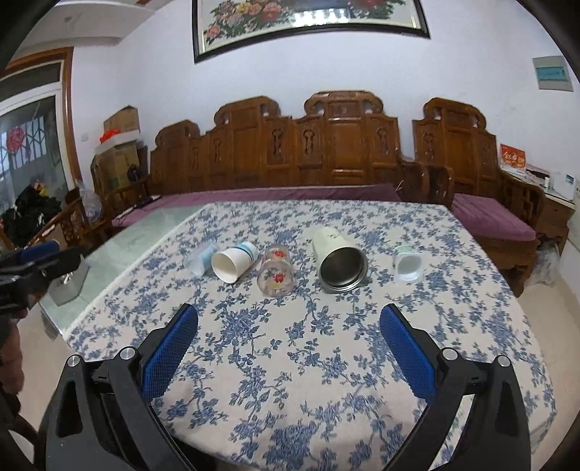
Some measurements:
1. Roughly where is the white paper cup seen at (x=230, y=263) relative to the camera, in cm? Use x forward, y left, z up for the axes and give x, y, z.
[43.1, 11.5, -3.9]
